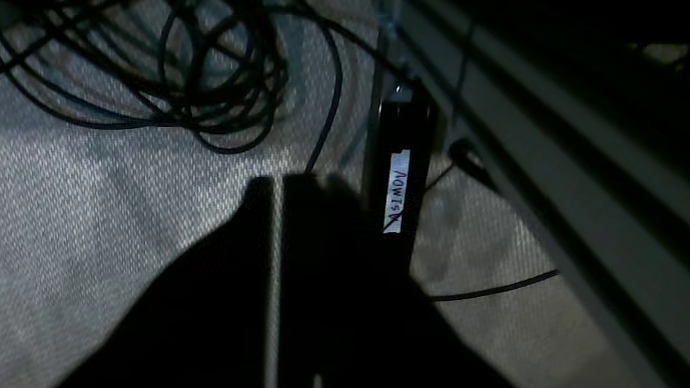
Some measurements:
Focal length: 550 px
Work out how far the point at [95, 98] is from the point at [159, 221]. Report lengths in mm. 144
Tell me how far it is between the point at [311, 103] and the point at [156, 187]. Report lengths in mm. 188
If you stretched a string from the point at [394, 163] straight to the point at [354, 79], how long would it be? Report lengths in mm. 92
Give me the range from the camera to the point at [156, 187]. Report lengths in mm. 575
